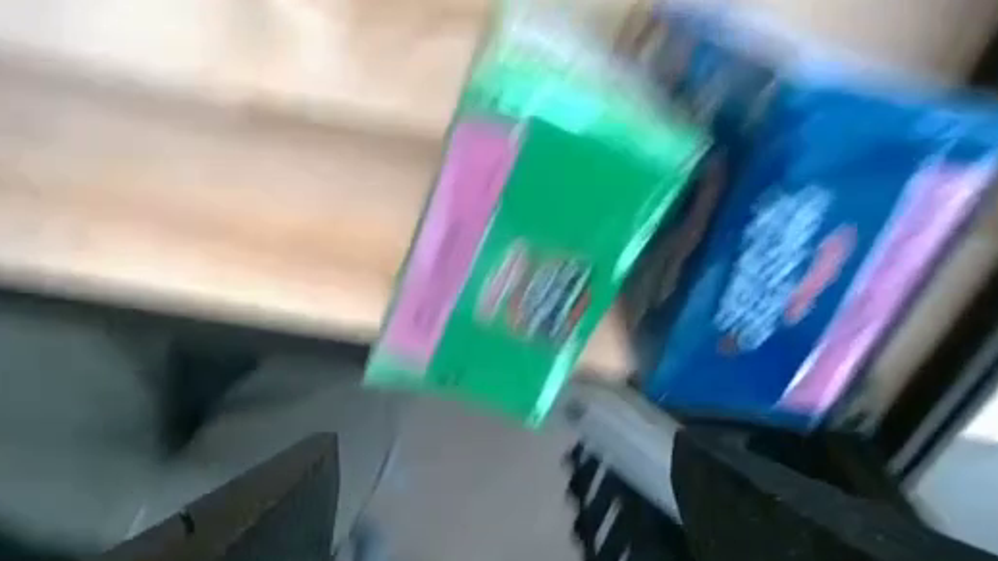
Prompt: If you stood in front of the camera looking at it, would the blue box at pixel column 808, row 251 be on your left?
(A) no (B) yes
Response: B

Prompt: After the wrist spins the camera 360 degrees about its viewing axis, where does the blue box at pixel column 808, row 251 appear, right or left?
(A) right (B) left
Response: A

